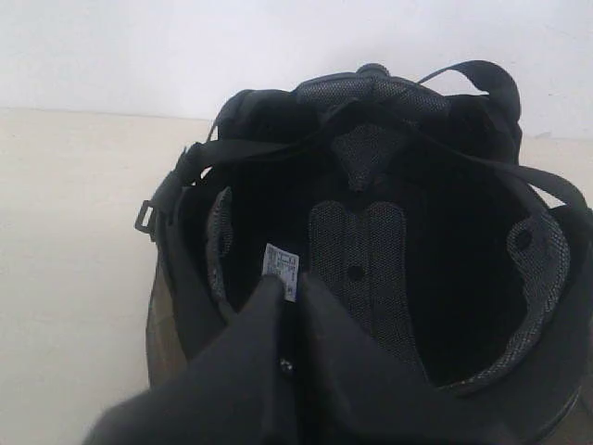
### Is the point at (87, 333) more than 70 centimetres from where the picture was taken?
no

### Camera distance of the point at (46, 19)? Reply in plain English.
Maybe 62.3 centimetres.

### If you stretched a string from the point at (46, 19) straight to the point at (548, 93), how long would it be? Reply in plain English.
Straight line: 71.7 centimetres.

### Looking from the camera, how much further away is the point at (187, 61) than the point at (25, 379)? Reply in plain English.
Close to 33.9 centimetres.

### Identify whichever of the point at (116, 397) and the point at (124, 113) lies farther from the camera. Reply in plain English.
Probably the point at (124, 113).

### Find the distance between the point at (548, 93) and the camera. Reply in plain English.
I'd estimate 67.8 centimetres.

